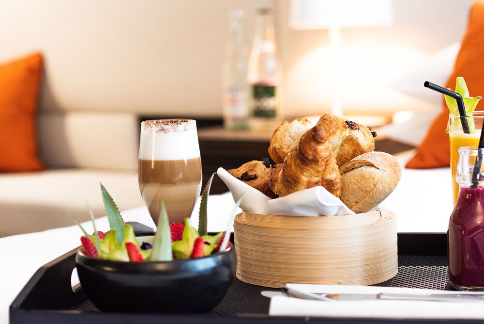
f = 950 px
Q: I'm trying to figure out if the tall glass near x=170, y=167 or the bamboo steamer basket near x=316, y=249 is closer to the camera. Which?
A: the bamboo steamer basket
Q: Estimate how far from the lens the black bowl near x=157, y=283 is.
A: approximately 82.4 centimeters
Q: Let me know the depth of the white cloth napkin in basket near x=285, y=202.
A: approximately 95.0 centimeters
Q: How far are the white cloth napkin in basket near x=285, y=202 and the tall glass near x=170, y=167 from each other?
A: approximately 21.8 centimeters
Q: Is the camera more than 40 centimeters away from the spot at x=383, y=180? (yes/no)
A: yes
